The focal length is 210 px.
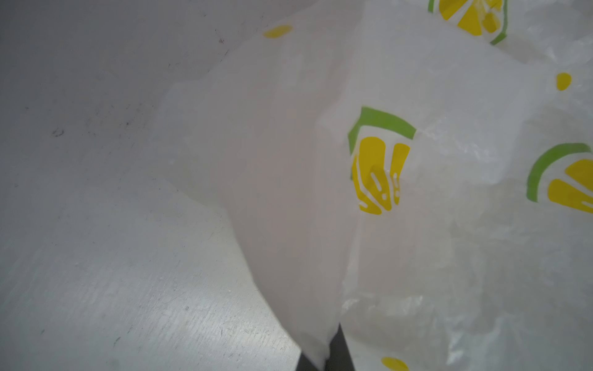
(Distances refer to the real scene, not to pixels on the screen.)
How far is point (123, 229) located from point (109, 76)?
0.10m

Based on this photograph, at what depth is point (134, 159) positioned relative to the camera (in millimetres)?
148

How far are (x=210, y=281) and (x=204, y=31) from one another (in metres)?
0.19

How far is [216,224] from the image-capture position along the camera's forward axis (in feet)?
0.58

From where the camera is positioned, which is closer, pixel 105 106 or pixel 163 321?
pixel 105 106

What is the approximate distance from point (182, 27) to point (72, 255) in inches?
6.63

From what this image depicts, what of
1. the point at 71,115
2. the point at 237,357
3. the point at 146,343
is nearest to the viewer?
the point at 71,115

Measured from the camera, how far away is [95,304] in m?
0.14

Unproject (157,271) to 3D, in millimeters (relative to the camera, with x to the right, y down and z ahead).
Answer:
(-119, 54, 160)

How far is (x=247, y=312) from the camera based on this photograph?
0.20 meters

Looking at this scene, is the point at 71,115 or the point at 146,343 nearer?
the point at 71,115

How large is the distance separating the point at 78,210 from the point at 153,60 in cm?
10.9

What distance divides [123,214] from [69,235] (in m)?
0.03

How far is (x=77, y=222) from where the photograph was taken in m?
0.14

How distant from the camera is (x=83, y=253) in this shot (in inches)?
5.48

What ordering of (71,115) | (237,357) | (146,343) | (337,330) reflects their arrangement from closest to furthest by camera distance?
(337,330), (71,115), (146,343), (237,357)

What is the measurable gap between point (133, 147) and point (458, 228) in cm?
28.3

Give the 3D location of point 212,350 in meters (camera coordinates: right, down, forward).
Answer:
(-0.087, 0.127, 0.183)

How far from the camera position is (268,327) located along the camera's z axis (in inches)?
8.04

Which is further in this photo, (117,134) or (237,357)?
(237,357)

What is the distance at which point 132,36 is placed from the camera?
0.476ft

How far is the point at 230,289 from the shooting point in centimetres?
18.7

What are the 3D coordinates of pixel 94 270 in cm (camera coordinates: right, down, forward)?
(-14.9, 4.7, 14.2)
